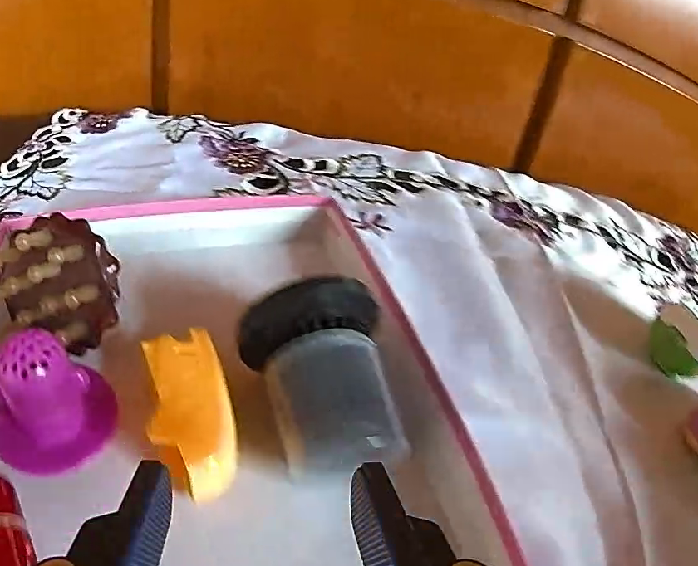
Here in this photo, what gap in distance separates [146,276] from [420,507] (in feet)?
0.577

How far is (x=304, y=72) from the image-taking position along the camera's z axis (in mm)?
459

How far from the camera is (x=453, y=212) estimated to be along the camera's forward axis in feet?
1.250

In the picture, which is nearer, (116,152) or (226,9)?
(116,152)

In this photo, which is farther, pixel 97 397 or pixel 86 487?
pixel 97 397

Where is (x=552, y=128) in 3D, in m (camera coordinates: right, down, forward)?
(0.226, -0.170, 0.509)

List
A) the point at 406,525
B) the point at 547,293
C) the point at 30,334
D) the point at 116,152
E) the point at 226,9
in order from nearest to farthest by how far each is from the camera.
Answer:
the point at 406,525, the point at 30,334, the point at 547,293, the point at 116,152, the point at 226,9

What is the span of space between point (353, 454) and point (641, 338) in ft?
0.876

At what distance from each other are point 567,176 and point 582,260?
202mm

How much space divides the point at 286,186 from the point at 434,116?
21.7cm

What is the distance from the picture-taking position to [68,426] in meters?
0.166

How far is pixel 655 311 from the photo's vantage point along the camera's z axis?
1.180 feet

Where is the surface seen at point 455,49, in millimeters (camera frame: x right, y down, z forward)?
(110, -226, 453)

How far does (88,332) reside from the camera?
0.621 feet

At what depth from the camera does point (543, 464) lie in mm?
219

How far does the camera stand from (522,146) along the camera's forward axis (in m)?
0.524

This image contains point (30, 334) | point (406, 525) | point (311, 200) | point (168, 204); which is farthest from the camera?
point (311, 200)

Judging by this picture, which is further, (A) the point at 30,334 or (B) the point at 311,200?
(B) the point at 311,200

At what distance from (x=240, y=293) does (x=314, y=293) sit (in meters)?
0.086

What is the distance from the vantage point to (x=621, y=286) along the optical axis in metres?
0.372

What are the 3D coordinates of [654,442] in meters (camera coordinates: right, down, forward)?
(0.183, 0.085, 0.250)

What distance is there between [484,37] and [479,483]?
0.424 metres

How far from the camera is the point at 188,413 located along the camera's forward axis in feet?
0.545
